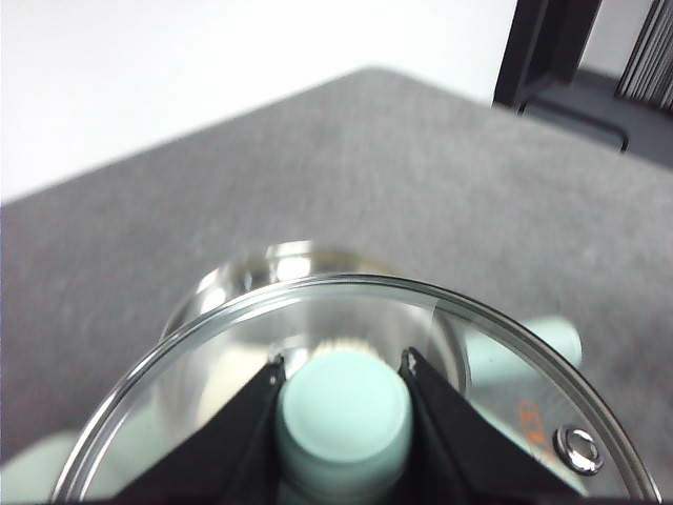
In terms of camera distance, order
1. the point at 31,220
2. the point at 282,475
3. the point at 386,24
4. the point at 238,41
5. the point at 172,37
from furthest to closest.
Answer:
the point at 386,24 > the point at 238,41 > the point at 172,37 > the point at 31,220 > the point at 282,475

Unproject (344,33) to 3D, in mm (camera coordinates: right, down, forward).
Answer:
(0, -391, 852)

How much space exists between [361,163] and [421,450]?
59.7 centimetres

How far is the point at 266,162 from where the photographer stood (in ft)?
2.144

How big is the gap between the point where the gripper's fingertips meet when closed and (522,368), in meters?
0.065

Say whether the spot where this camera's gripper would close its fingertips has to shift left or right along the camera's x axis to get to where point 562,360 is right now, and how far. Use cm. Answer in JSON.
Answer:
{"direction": "right", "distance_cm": 6.8}

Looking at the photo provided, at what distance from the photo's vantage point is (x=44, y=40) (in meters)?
0.505

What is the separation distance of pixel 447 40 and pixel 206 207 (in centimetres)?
81.8

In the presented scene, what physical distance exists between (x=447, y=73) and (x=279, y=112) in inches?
23.52

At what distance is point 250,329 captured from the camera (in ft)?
0.538

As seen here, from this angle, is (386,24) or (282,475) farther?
(386,24)

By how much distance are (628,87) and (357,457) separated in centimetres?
326.9

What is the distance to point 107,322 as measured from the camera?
426 millimetres

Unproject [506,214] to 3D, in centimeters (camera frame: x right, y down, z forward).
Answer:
(20.2, -4.9, 59.7)

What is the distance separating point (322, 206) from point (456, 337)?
1.425 feet

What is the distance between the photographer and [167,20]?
1.966ft

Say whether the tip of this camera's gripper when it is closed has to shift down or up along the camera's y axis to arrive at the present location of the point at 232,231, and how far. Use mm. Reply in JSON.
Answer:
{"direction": "up", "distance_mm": 53}

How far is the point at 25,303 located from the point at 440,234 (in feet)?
1.396

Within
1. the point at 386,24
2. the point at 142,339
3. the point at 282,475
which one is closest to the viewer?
the point at 282,475

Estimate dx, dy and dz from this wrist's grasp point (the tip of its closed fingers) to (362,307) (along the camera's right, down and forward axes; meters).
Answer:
(0.005, -0.010, 0.047)

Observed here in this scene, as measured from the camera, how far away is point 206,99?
699 mm

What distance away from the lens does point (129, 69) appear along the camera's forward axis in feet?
1.944

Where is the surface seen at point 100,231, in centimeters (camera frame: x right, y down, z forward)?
(-26.4, -2.3, 51.9)

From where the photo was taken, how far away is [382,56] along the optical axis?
3.165ft

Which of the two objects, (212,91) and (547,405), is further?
(212,91)

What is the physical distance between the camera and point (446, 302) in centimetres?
16.7

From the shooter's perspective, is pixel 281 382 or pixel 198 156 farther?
pixel 198 156
